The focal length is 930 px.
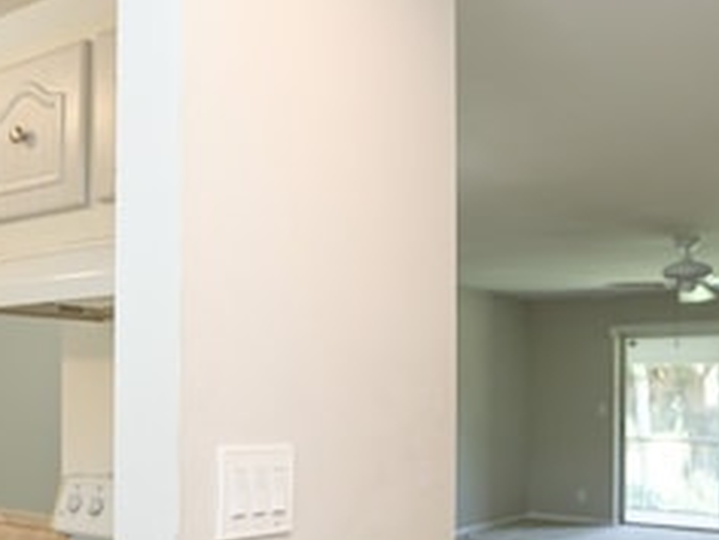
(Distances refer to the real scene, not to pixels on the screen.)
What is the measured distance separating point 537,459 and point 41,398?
28.8 feet

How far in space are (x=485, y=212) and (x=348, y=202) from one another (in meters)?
4.02

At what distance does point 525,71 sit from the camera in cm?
326

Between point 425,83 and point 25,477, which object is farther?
point 25,477

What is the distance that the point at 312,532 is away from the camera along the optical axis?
1.42m

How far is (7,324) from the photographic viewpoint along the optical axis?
2.77 m

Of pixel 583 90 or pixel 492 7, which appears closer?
pixel 492 7

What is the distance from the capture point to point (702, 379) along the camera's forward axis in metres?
10.1

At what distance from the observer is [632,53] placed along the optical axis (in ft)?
10.3

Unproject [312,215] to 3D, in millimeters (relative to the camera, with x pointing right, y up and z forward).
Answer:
(-81, 81, 1486)

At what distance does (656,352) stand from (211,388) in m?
9.62

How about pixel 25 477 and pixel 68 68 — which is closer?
pixel 68 68

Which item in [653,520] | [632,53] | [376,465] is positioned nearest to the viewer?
[376,465]

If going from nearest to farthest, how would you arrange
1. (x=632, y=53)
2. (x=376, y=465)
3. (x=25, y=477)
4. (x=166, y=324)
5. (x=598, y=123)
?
(x=166, y=324), (x=376, y=465), (x=25, y=477), (x=632, y=53), (x=598, y=123)

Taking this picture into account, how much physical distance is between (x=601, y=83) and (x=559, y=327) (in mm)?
7539

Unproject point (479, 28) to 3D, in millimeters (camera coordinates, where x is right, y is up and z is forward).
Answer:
(310, 664, 2887)

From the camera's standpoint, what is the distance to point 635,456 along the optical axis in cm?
1038

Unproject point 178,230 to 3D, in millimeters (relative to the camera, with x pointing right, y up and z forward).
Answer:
(-242, 51, 1225)

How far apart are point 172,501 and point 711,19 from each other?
2291 millimetres

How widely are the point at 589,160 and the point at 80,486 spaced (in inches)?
118

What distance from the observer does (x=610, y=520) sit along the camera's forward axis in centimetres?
1021

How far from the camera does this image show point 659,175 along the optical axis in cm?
480

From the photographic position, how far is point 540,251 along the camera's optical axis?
7034mm
